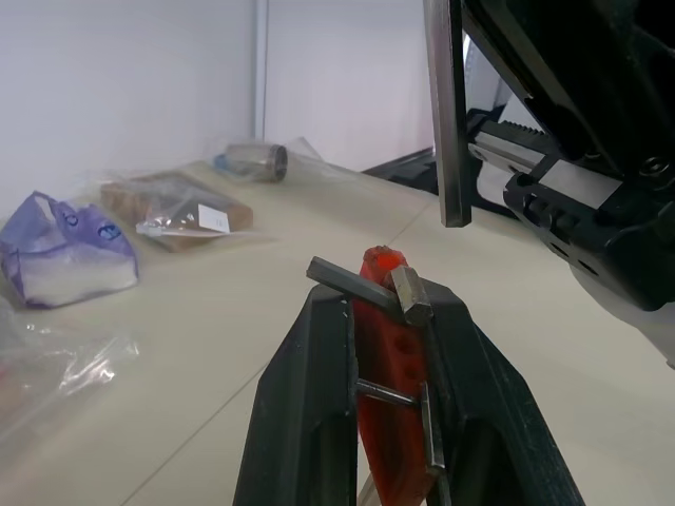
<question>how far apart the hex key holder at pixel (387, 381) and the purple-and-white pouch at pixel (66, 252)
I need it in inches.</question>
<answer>14.5</answer>
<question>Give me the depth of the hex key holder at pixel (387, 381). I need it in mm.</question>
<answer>73</answer>
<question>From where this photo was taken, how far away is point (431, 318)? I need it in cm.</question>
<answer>7.5</answer>
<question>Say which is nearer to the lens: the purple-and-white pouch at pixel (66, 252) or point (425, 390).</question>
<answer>point (425, 390)</answer>
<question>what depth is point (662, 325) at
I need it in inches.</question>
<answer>3.8</answer>
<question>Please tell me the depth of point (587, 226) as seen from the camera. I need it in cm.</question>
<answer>8.9</answer>
